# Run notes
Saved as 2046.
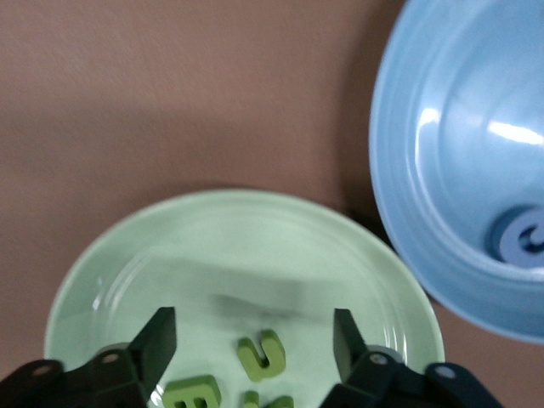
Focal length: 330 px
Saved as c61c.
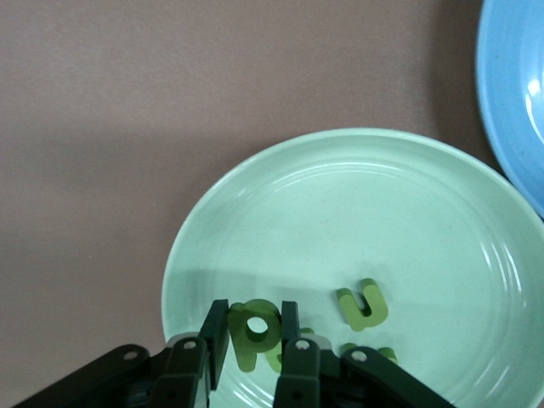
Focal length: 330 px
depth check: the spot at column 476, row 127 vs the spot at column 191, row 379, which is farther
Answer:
spot at column 476, row 127
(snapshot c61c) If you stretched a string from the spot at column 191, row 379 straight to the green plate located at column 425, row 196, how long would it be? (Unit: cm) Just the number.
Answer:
13.5
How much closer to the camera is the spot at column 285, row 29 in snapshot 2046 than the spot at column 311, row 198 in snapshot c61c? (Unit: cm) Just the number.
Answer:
2.4
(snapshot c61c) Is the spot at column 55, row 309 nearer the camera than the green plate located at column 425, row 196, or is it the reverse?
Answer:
green plate located at column 425, row 196
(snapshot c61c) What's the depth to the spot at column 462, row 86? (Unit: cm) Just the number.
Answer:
15.9
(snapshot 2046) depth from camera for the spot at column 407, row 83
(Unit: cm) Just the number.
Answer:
13.7
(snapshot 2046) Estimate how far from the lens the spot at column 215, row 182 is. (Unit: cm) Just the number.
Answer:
16.7
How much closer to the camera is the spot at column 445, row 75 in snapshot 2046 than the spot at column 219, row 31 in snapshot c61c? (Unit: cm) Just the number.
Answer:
2.4
